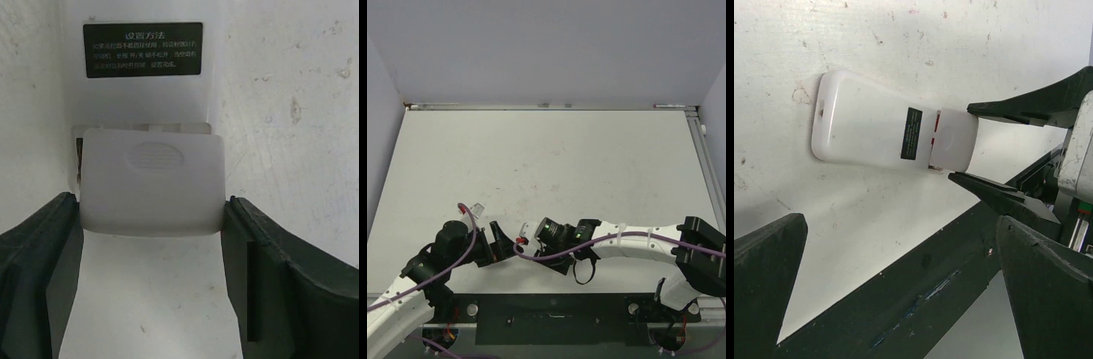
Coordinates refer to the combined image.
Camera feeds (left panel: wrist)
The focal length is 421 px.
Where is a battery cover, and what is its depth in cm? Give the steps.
Pixel: (151, 186)
Opposite edges: (78, 181), (224, 186)
Size in the image = sqrt((224 - 78)^2 + (186 - 181)^2) = 146 px
Physical size ≈ 4.8 cm
Depth = focal length * physical size / size in the image = 421 * 4.8 / 146 = 13.8 cm
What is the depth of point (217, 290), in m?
0.207
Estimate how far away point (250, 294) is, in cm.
10.8
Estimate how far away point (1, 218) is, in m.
0.175
